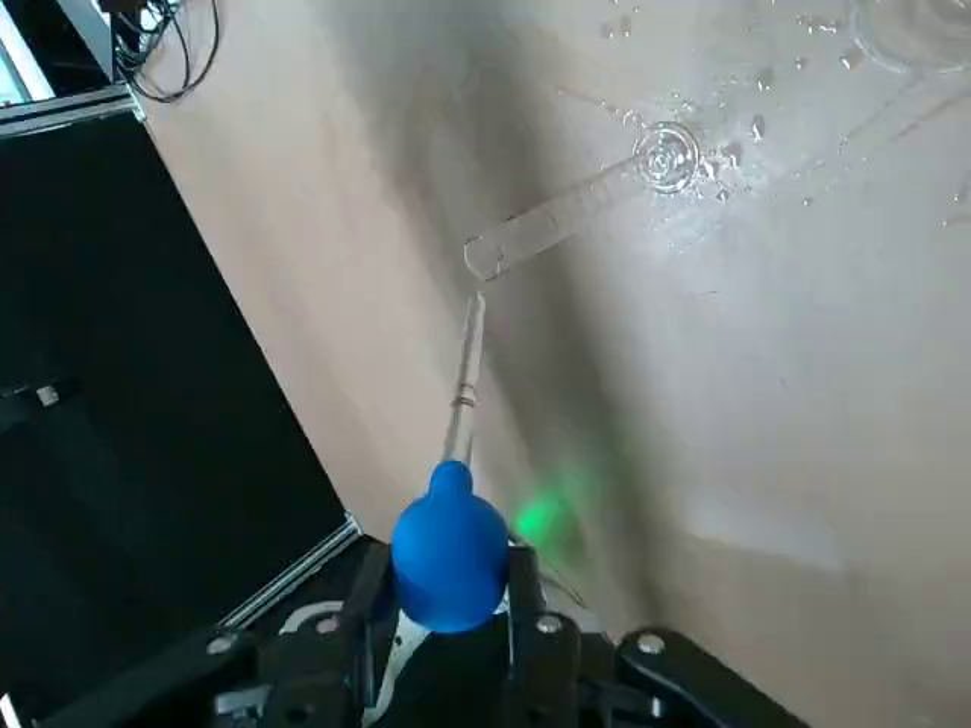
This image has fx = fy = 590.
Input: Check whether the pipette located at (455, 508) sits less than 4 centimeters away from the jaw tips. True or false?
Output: true
